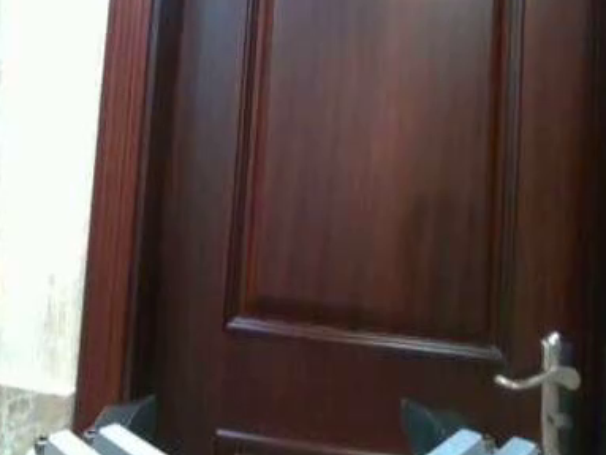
Q: Give me the depth of the surface at (x=163, y=147). (Unit: centimeters)
A: 81
Q: does the surface at (x=494, y=379) sit further than 40 centimeters away from the lens
(yes/no)
A: Yes
Q: How far is the surface at (x=329, y=329) from where the picture was taken (centimeters)?
A: 82
